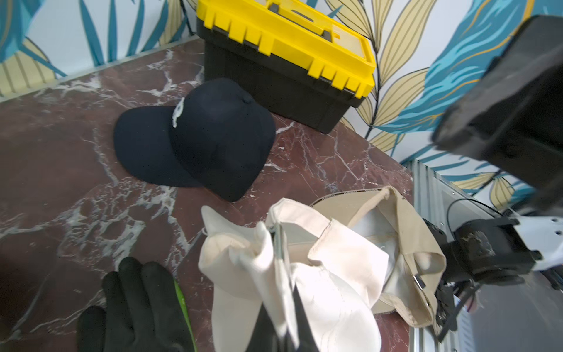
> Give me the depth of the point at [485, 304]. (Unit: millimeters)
407 mm
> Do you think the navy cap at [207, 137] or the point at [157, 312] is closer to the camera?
the point at [157, 312]
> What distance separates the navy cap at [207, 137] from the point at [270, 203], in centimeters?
15 cm
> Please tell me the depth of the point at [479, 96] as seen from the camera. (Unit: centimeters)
7 cm
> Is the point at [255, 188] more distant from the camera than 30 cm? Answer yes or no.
yes
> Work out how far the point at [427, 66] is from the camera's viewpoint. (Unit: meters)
0.47 m
